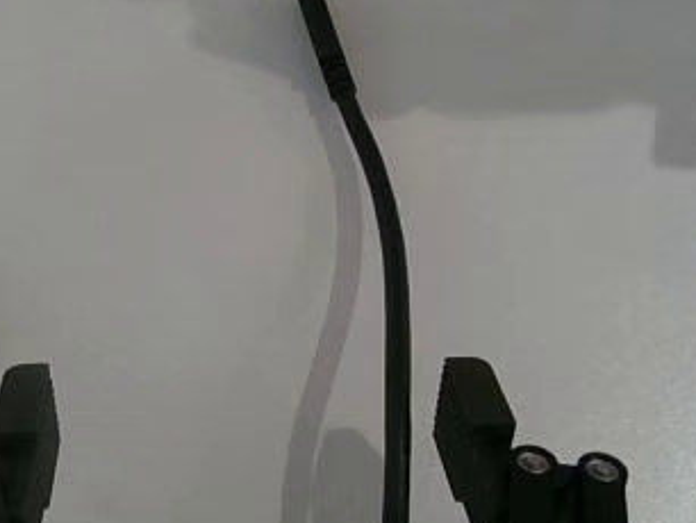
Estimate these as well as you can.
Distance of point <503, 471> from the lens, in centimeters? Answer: Approximately 15.3 cm.
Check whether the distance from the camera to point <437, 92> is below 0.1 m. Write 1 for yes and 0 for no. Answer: 0
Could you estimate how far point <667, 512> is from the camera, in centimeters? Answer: Approximately 19.4 cm.
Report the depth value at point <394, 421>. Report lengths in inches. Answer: Approximately 7.4 in.
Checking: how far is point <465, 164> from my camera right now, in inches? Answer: Approximately 9.0 in.
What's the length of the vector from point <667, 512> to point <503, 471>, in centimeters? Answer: Approximately 6.0 cm.
